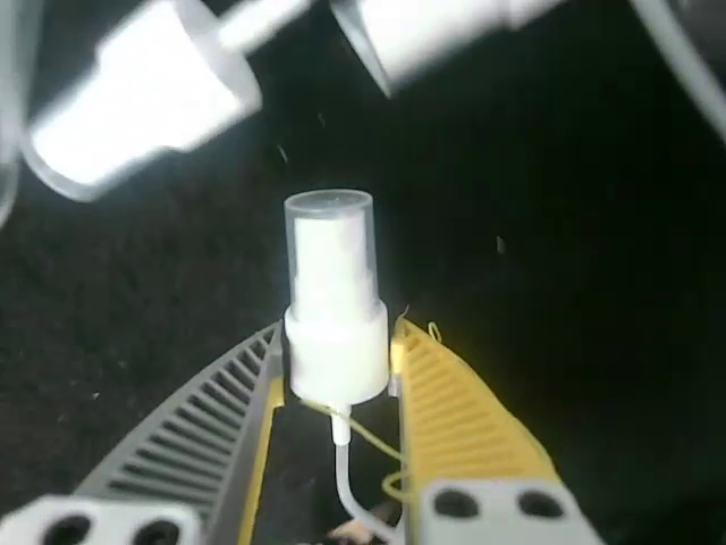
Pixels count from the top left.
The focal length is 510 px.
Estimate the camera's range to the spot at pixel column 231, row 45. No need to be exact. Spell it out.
one hundred thirteen millimetres
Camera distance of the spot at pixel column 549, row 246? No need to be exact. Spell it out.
one hundred forty-five millimetres
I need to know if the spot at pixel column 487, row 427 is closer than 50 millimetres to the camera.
no
